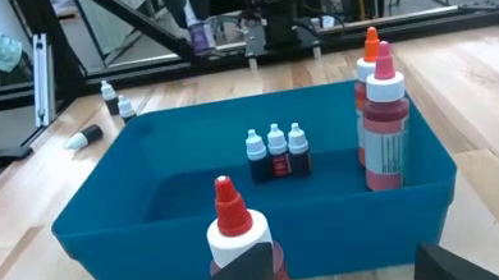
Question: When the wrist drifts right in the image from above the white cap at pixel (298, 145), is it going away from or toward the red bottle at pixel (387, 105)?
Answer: toward

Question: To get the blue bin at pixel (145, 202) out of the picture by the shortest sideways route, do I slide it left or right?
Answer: left

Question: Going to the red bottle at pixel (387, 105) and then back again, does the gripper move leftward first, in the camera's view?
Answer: no

